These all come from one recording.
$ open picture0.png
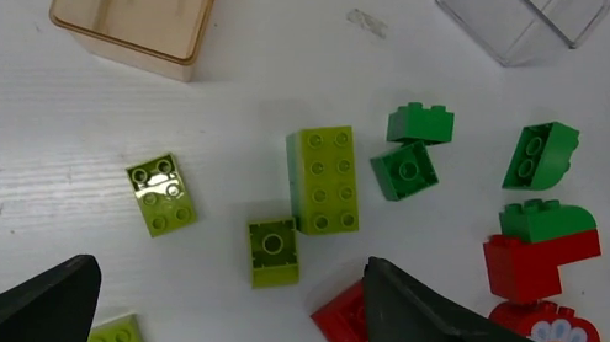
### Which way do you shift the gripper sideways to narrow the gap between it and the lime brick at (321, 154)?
right

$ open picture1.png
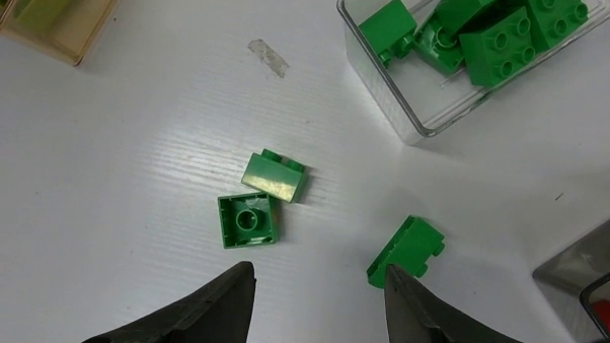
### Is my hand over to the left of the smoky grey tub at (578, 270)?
yes

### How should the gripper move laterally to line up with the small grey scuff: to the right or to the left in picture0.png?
right

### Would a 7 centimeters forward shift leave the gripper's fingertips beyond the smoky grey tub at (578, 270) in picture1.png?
yes

